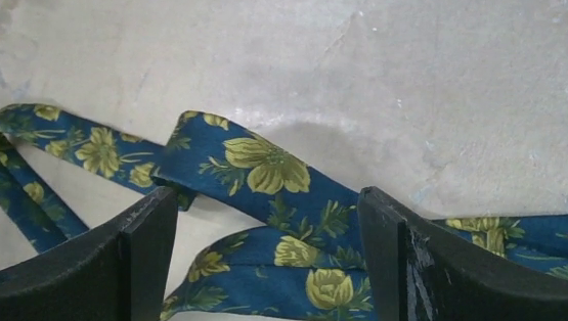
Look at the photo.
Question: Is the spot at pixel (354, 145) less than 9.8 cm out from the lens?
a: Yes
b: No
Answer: b: No

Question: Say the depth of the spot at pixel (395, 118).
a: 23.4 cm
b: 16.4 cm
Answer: a: 23.4 cm

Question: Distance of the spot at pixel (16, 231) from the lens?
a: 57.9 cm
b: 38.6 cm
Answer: b: 38.6 cm

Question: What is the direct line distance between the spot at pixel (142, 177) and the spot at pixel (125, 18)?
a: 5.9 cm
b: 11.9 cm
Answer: b: 11.9 cm

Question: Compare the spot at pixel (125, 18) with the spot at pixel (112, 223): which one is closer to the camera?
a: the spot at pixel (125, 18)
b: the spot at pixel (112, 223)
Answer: b: the spot at pixel (112, 223)

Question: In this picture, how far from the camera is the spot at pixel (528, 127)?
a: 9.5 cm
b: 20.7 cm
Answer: b: 20.7 cm

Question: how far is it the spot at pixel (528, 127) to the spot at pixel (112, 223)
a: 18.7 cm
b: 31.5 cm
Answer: a: 18.7 cm

